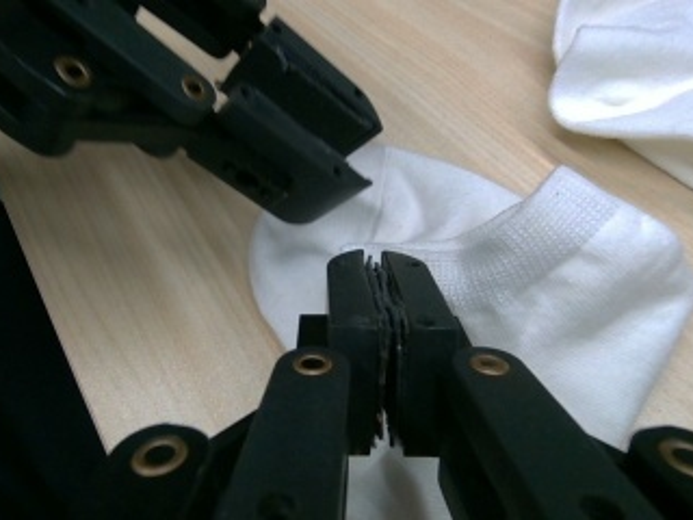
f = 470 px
The distance from the camera to the spot at pixel column 520, row 336 is 11.2 centimeters.
In the real scene, the spot at pixel column 118, row 94 and the spot at pixel column 605, row 391 are separated by 12.6 centimeters, point to point.
Of the spot at pixel column 118, row 94 and the spot at pixel column 605, row 391, the shallower in depth is the spot at pixel column 118, row 94.
